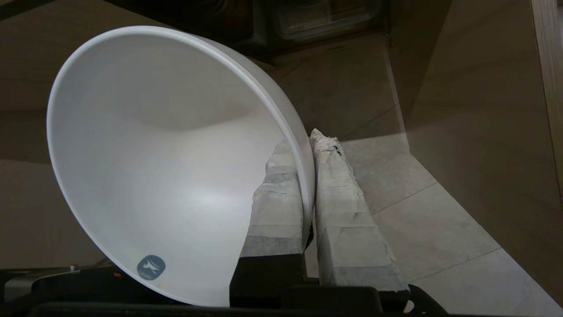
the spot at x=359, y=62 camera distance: 1000 mm
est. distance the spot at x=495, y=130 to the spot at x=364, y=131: 760 mm
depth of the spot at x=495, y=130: 320 mm
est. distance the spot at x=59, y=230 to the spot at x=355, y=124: 1200 mm
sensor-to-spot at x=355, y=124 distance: 1075 mm
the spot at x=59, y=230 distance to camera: 1072 mm
